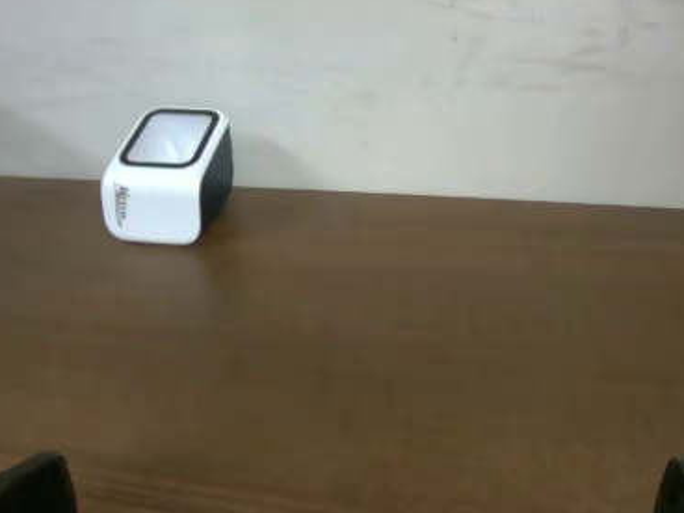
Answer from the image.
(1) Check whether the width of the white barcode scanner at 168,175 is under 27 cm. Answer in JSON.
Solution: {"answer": true}
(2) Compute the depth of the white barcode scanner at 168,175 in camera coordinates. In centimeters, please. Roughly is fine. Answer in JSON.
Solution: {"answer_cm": 51}
